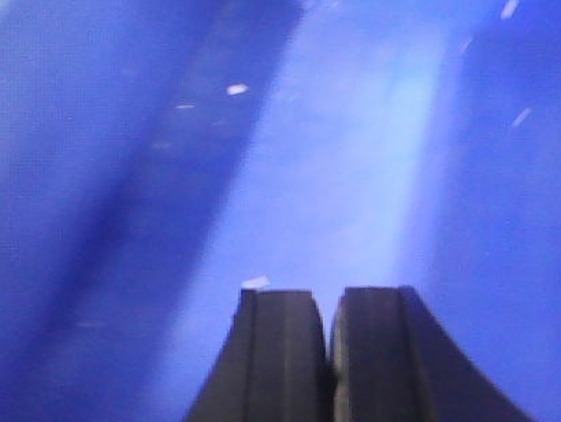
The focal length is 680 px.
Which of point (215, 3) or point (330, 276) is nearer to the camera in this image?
point (330, 276)

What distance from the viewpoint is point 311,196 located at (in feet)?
1.435

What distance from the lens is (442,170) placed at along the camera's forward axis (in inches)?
17.34

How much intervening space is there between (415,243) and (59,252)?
0.674ft

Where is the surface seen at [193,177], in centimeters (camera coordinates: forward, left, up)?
(45.2, 5.7, 2.2)

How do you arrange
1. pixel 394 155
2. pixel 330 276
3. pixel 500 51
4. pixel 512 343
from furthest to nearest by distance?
1. pixel 500 51
2. pixel 394 155
3. pixel 330 276
4. pixel 512 343

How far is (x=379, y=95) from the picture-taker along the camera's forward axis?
483 mm

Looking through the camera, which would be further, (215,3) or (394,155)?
(215,3)

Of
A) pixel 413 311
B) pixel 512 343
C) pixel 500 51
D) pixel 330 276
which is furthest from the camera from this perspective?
pixel 500 51

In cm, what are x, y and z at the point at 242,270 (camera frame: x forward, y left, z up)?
(41.1, 2.2, -3.5)

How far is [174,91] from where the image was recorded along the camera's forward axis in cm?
49.3

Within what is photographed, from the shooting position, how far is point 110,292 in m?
0.410

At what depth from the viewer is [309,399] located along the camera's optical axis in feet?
0.291

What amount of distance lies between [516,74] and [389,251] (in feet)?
0.591

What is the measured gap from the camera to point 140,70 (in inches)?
17.37

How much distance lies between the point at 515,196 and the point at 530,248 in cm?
3.8

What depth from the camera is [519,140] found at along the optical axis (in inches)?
17.67

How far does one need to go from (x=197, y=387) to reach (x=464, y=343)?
0.146m

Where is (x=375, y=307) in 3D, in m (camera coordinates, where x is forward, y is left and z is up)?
(0.108, -0.015, -0.015)

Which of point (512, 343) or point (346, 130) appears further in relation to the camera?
point (346, 130)

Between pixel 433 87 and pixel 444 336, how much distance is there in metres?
0.409

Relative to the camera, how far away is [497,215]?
1.370 feet

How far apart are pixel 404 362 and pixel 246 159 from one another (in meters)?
0.369
